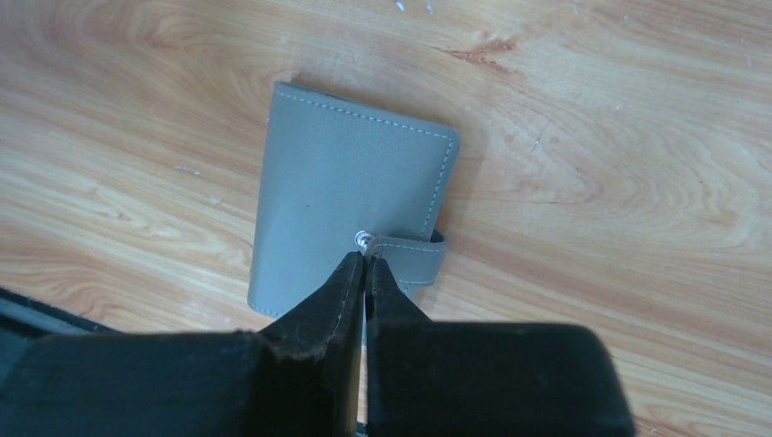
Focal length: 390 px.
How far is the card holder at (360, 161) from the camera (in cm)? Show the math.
Physical size ≈ 7.4 cm
Edges: (259, 196), (435, 220)
Size in the image = sqrt((435 - 259)^2 + (220 - 196)^2) = 178 px
Depth = focal length * physical size / size in the image = 390 * 7.4 / 178 = 16.2 cm
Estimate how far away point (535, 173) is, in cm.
15.6
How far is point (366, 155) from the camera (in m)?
0.151
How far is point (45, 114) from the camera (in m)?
0.190
